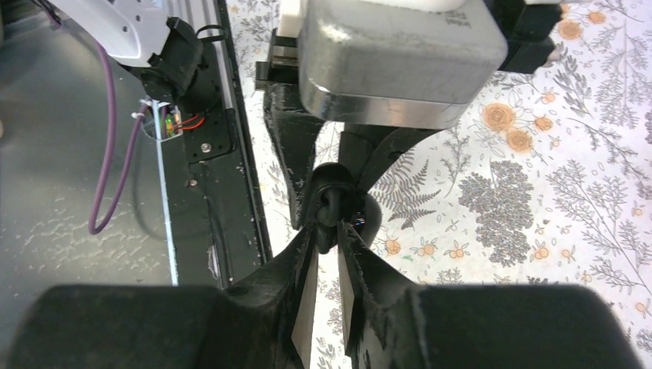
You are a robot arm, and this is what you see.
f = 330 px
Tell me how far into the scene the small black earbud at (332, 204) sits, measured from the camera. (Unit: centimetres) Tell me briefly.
The depth is 17.5cm.

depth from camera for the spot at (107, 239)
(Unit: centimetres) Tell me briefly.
Approximately 48.3cm.

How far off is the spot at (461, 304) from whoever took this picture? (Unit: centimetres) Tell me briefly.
Roughly 3.2cm.

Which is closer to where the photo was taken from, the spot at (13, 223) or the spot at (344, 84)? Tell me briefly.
The spot at (344, 84) is closer.

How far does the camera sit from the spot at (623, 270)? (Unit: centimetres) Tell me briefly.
The depth is 37.4cm.

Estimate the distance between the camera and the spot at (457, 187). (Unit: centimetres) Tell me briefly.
It's about 42.4cm away.

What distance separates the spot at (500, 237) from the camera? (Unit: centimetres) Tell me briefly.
Its depth is about 40.2cm.

